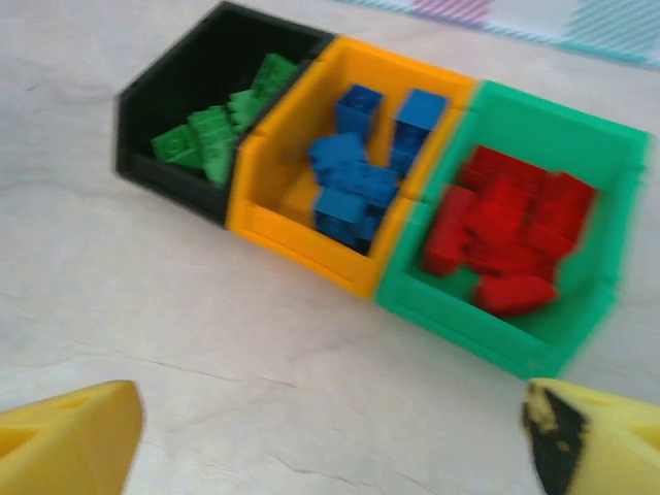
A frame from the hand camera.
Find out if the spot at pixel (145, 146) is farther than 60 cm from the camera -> no
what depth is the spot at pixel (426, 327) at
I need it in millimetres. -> 266 mm
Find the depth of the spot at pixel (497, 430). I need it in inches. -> 10.3 in
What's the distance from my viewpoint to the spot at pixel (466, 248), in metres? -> 0.294 m
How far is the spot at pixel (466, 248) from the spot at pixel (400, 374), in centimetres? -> 10.2 cm
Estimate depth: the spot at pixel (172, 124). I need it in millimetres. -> 364 mm
